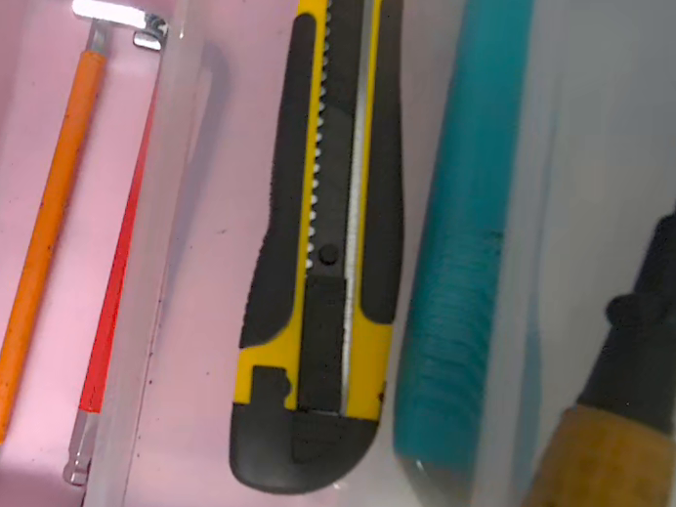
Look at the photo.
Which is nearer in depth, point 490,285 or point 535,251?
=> point 535,251
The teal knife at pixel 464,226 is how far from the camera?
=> 190 mm
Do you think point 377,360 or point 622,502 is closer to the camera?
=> point 622,502
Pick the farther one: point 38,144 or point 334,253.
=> point 38,144
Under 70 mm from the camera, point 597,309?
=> no
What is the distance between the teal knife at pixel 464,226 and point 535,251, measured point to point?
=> 41 mm
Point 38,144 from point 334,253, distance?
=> 155 mm
